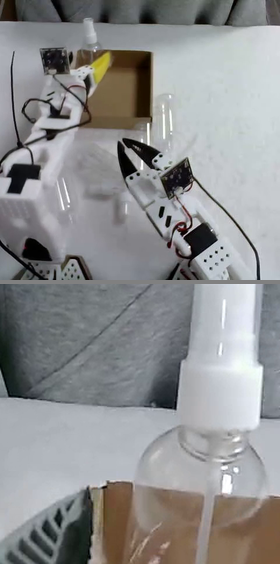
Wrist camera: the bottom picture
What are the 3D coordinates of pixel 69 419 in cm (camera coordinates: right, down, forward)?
(-4.3, -0.3, 31.8)

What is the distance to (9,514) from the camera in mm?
257

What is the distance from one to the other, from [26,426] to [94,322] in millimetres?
84

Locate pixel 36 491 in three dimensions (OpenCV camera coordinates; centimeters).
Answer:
(-5.3, 3.5, 27.1)

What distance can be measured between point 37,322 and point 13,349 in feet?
0.102

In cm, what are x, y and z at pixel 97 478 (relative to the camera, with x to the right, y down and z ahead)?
(-2.3, 2.9, 28.1)

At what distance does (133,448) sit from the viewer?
0.303 metres

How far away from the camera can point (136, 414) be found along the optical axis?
32.9 centimetres

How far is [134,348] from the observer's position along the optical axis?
0.348 meters

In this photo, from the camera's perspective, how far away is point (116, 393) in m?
0.363

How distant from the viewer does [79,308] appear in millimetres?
335

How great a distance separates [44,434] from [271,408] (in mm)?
162

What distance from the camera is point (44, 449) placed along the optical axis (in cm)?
29.5

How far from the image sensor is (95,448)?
0.299 meters

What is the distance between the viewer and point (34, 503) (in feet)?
0.869
